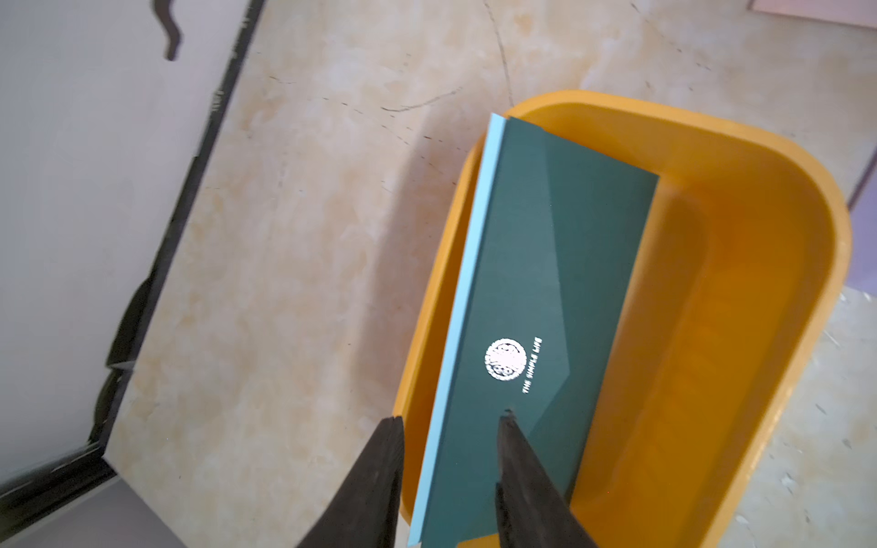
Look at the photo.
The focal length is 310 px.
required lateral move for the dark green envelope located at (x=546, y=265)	right
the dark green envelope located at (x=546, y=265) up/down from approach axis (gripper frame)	0.7 inches up
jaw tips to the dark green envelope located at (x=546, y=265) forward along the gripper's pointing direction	3.0 inches
